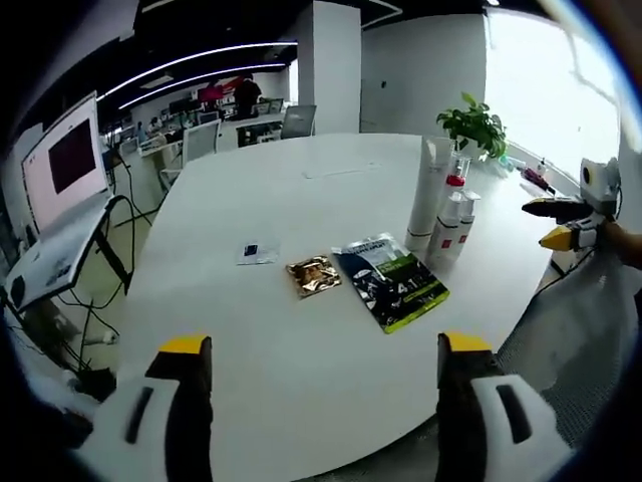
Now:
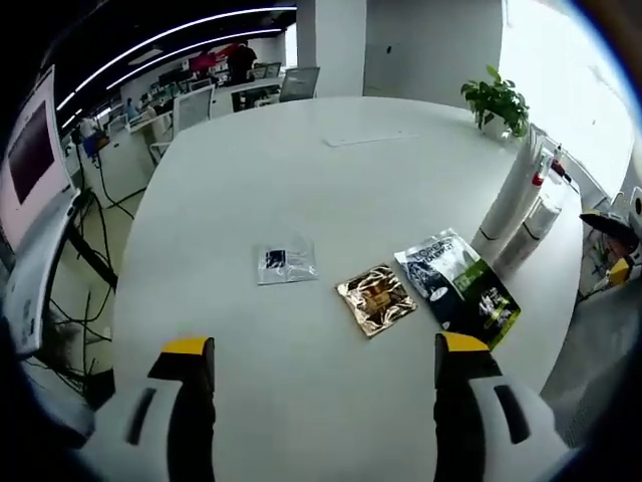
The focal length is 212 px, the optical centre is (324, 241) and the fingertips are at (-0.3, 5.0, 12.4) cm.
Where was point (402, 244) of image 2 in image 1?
[344, 243]
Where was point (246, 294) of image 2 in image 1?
[227, 270]
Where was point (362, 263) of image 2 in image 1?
[309, 254]
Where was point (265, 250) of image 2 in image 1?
[245, 245]
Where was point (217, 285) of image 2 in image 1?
[209, 265]
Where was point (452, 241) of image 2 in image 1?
[385, 240]
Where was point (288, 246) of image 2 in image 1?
[260, 242]
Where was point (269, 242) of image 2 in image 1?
[248, 240]
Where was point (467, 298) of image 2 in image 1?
[389, 279]
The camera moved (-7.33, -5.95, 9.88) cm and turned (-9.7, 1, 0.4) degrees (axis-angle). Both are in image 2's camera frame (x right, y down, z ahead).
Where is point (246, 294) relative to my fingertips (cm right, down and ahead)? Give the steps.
Same point in image 1: (227, 270)
Lens distortion: small
Corrected for the turn = (227, 270) rotated by (9.7, -1, -0.4) degrees = (223, 235)
Parallax in y = 235 - 294 = -59 px
Pixels from centre = 235 - 241 = -6 px
Depth = (focal length * move down - pixels from centre * move ahead) / parallax = (212 * (-5.95) - (-6) * 9.88) / (-59) = (-1261.4 - (-59.28)) / (-59) = -1202.12 / (-59) = 20.4 cm
Right of the camera ~ -8.1 cm
Down from the camera ~ 5.5 cm
Offset = (right, down, depth) - fingertips = (-8.1, 5.5, 20.4) - (-0.3, 5.0, 12.4) = (-7.8, 0.5, 8.0) cm
Would the fingertips close on that exact spot? no
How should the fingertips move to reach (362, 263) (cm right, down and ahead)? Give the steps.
Same point in image 1: (309, 254)
Lens distortion: small
Corrected for the turn = (309, 254) rotated by (9.7, -1, -0.4) degrees = (305, 218)
Parallax in x = 305 - 362 = -57 px
Pixels from centre = 305 - 324 = -19 px
Depth = (focal length * move right - pixels from centre * move ahead) / parallax = (212 * (-7.33) - (-19) * 9.88) / (-57) = (-1553.96 - (-187.72)) / (-57) = -1366.24 / (-57) = 24.0 cm
Right of the camera = (x - centre x) * depth / focal length = (362 - 324) * 24.0 / 212 = 4.3 cm
Down from the camera = (y - centre y) * depth / focal length = (263 - 241) * 24.0 / 212 = 2.5 cm
Offset = (right, down, depth) - fingertips = (4.3, 2.5, 24.0) - (-0.3, 5.0, 12.4) = (4.6, -2.5, 11.6) cm
Would the fingertips close on that exact spot? no
